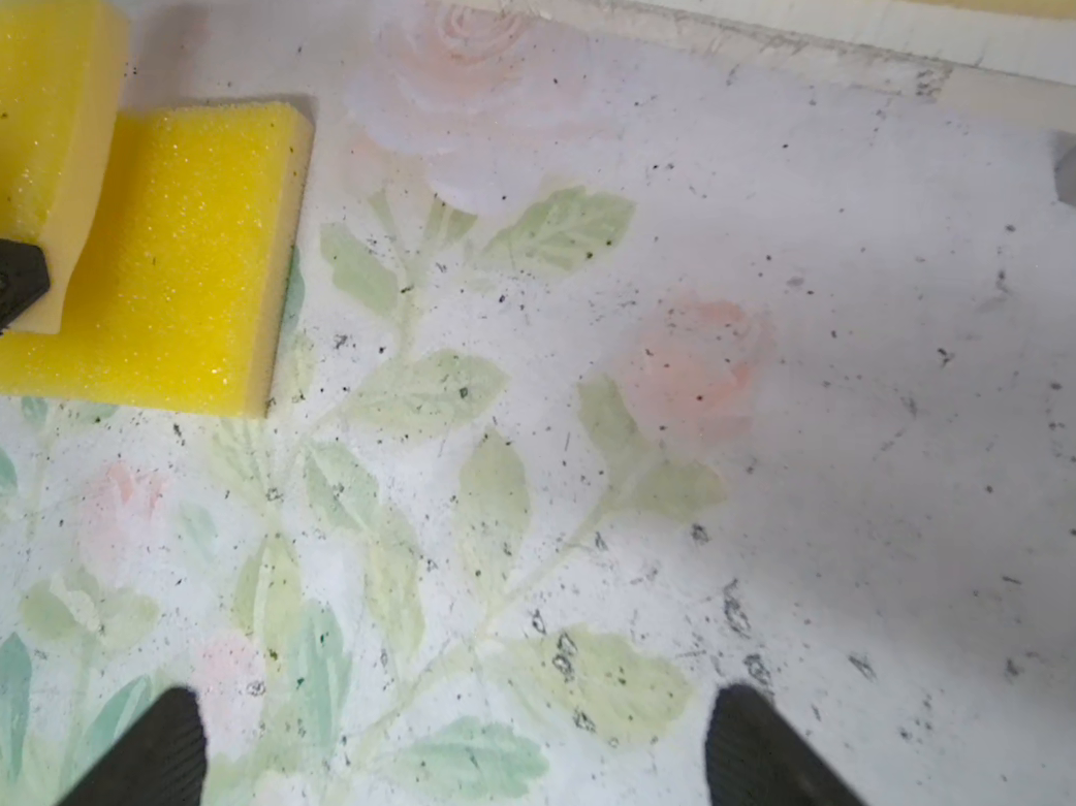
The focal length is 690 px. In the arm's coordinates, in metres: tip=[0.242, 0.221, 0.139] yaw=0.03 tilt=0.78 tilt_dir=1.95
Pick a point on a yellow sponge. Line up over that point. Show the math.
Yellow sponge: pixel (182, 273)
Where the gripper would land: (585, 610)
Error right in the image ≈ -0.145 m
Error up in the image ≈ 0.111 m
Image right, in the arm's axes = (cos(yaw), sin(yaw)) = (cos(0.03), sin(0.03)) = (1.000, 0.030)
Image up, in the arm's axes = (-sin(yaw), cos(yaw)) = (-0.030, 1.000)
Move = error right * image right + error up * image up = -0.145 * (1.000, 0.030) + 0.111 * (-0.030, 1.000) = (-0.148, 0.107) m
Target = tip + move = (0.242, 0.221) + (-0.148, 0.107) = (0.094, 0.328) m
Length of the move = sqrt((-0.148)^2 + 0.107^2) = 0.183 m
Lined up to begin with (within 0.02 m)? 0.183 >= 0.02, so no
